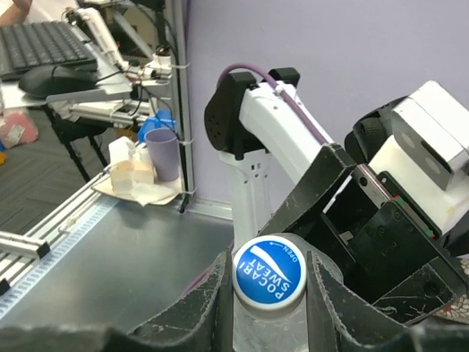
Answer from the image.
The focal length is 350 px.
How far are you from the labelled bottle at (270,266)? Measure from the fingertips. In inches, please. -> Approximately 0.8 inches.
